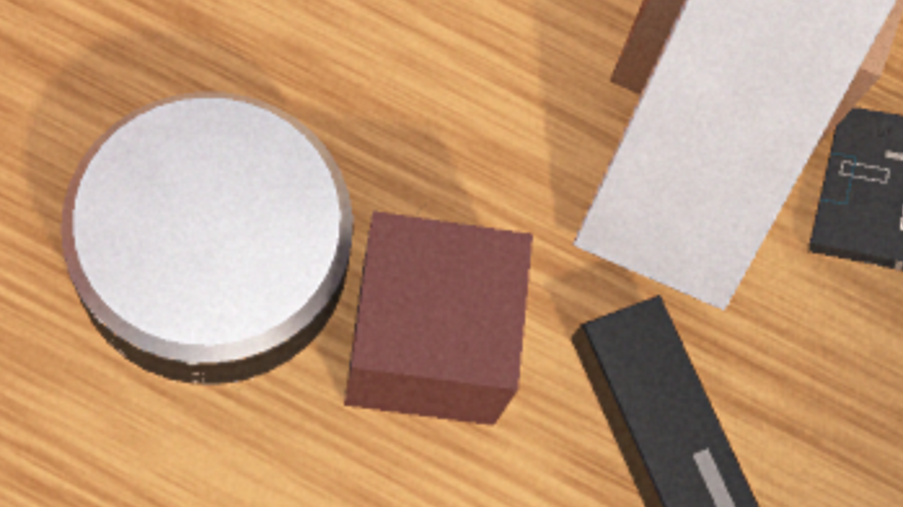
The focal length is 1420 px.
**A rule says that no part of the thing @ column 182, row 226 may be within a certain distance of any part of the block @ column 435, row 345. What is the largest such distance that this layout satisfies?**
0.5 centimeters

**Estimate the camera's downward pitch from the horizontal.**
70 deg

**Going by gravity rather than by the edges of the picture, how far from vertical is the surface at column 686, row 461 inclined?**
90 deg

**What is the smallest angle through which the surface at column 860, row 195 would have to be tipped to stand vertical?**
74 deg

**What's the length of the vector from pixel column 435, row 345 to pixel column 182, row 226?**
8.2 centimeters

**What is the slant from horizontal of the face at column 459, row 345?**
0 deg

